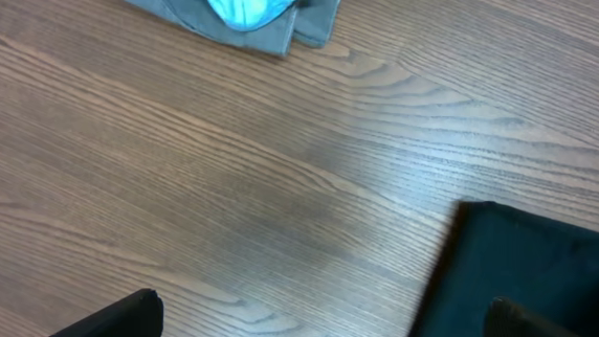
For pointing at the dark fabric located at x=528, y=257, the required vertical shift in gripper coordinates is down.
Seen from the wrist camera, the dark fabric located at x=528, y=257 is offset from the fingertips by 0.202m right.
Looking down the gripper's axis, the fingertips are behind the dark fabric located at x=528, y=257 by 0.202m.
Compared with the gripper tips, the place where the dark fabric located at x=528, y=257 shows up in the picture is higher.
